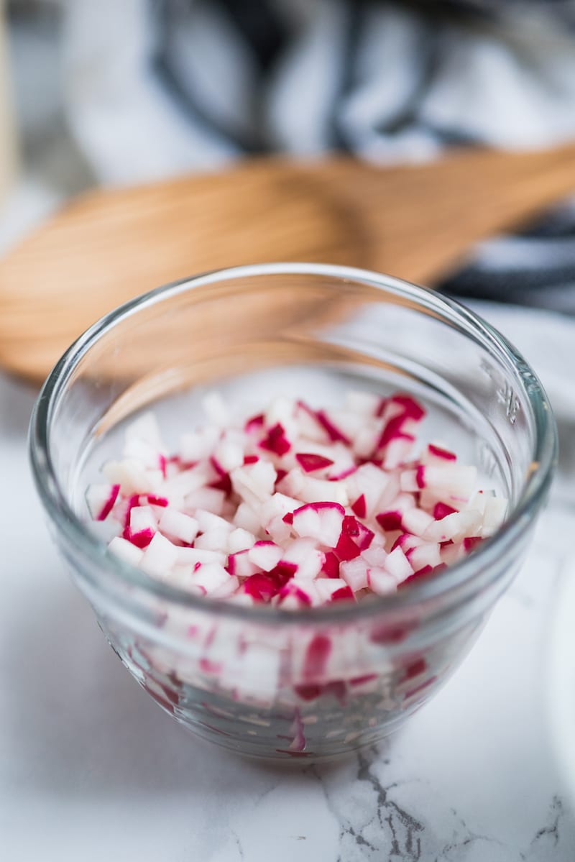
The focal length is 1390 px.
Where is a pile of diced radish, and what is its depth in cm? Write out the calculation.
Position in the image: (293, 502)
Endpoints: (90, 506), (504, 499)
Size in pixels = sqrt((504 - 90)^2 + (506 - 499)^2) = 414 px
True size ≈ 7.4 cm
Depth = focal length * true size / size in pixels = 1390 * 7.4 / 414 = 24.8 cm
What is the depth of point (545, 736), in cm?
24.8
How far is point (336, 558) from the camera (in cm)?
23.3
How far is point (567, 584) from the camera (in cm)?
27.4
